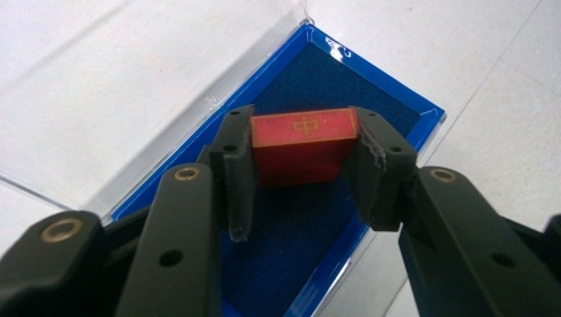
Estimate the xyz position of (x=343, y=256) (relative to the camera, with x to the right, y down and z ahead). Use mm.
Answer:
(24, 38, 112)

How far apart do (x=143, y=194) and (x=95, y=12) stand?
12.6 centimetres

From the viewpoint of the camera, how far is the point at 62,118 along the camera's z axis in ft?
0.463

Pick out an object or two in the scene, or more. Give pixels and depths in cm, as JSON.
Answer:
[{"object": "red block", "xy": [301, 144], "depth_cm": 8.1}, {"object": "open case", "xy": [389, 99], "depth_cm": 13.7}]

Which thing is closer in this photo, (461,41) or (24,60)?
(24,60)

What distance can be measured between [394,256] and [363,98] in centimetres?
7.4

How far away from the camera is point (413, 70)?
0.161 m

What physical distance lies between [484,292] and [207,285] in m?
0.045

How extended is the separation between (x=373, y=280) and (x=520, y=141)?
0.109 m

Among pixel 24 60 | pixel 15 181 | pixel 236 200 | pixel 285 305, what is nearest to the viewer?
pixel 236 200

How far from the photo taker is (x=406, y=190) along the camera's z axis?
7.6 centimetres

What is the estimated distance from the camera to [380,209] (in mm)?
80

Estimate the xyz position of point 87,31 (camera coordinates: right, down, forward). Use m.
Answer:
(-0.108, -0.071, 0.159)

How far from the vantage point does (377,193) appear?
7.8 centimetres

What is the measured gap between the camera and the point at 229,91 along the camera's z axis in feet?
0.497

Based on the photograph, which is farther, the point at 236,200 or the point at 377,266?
the point at 377,266

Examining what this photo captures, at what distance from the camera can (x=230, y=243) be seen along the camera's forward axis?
112mm

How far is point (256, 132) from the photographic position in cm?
8.3
